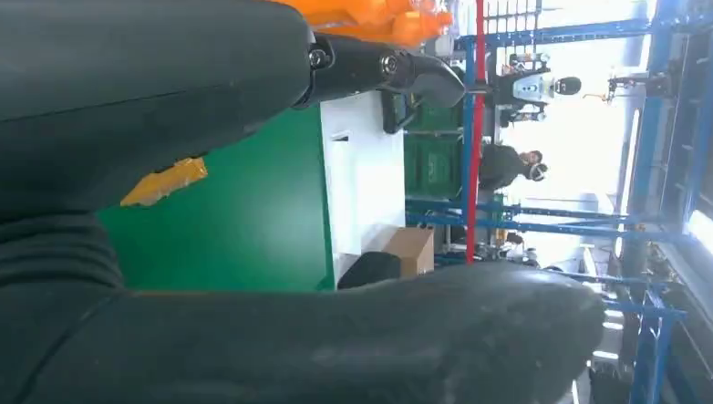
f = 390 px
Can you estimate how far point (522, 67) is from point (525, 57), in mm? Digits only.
85
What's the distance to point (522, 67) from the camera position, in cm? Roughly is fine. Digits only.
335
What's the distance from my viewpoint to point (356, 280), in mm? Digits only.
927
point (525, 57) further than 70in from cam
Yes
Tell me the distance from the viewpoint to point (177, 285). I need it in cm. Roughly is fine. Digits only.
49
